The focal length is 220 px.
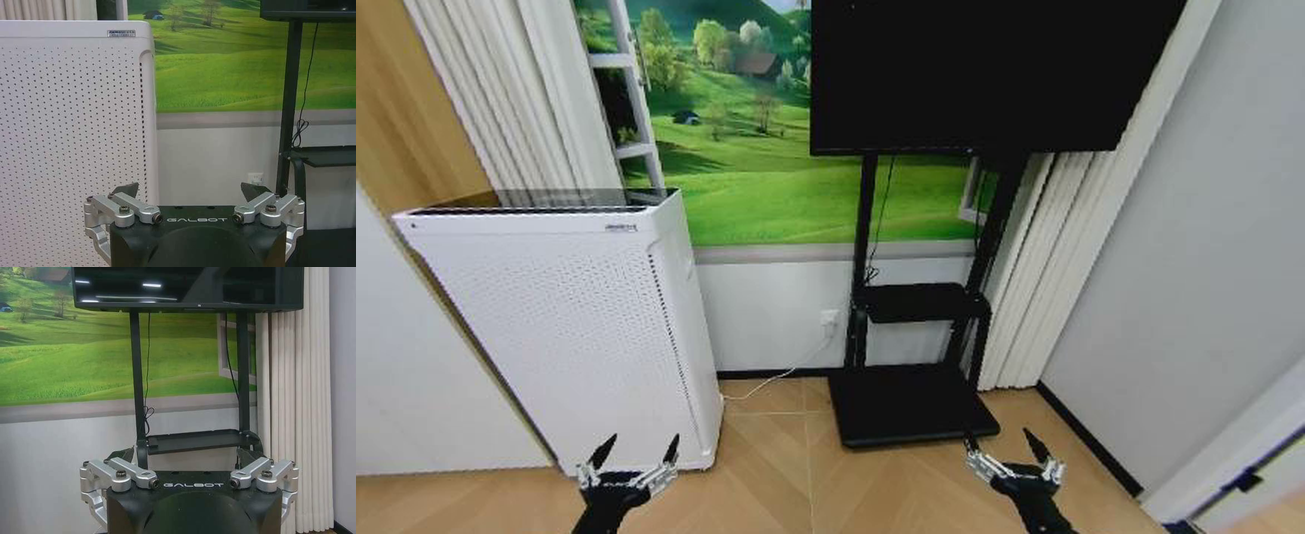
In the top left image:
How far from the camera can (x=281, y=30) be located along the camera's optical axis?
1.043m

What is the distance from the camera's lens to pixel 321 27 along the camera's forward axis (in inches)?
41.17

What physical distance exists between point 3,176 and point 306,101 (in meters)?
1.286

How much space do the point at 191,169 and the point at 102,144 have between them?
2.156ft

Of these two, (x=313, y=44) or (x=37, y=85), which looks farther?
(x=313, y=44)

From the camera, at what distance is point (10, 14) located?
0.831m

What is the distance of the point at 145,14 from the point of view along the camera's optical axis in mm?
1004

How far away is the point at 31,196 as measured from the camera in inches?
24.00

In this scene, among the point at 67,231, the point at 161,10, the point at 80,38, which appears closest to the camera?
the point at 80,38

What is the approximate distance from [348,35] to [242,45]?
1.703 ft

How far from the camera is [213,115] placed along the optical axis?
1.114m

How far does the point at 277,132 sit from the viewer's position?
1.147 meters

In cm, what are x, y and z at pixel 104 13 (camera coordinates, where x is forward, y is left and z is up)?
(99.4, 34.4, 56.4)

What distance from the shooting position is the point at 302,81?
109.7cm

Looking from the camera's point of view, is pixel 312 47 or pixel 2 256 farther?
pixel 312 47

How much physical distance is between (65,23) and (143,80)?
0.756ft

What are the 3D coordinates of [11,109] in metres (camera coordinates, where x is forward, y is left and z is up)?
(0.560, 0.433, 0.071)

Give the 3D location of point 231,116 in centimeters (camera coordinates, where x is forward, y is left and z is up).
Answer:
(111.8, -26.4, 10.3)

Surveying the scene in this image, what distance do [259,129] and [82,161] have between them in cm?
87.7

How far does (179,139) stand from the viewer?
113.2 cm

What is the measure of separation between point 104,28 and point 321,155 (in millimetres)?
997

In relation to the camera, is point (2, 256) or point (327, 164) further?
point (327, 164)

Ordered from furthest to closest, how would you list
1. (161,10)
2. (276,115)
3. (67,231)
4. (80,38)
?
(276,115)
(161,10)
(67,231)
(80,38)
